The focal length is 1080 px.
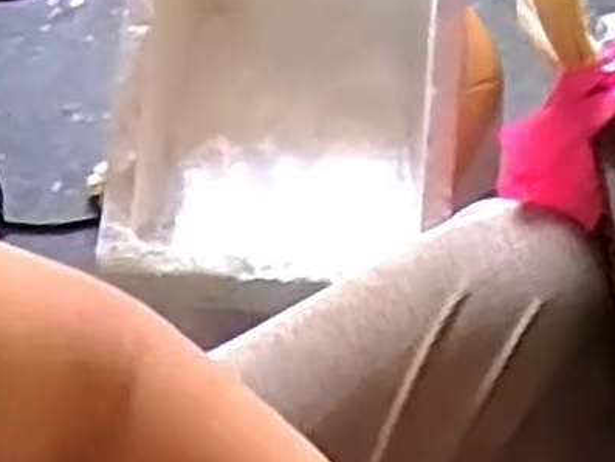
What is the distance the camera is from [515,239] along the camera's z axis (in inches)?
18.97

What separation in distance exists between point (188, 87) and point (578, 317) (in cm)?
40.4

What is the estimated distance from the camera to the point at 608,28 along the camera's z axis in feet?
1.705

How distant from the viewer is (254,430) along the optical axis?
1.008 feet

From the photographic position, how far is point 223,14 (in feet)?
2.680

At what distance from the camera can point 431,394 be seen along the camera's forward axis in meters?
0.465

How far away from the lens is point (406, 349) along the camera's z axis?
0.458 metres

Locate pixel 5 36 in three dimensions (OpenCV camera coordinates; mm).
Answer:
(-314, -203, 1118)

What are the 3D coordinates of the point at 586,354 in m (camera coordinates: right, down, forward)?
(0.121, 0.053, 0.476)

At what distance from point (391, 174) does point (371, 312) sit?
253mm

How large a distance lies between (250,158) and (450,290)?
0.289 metres

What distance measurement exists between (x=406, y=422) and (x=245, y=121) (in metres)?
0.360

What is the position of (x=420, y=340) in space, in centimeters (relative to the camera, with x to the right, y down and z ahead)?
(4.8, 4.6, 46.0)

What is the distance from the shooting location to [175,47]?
0.797m

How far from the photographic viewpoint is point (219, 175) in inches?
28.44

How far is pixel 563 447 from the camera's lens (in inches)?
19.58
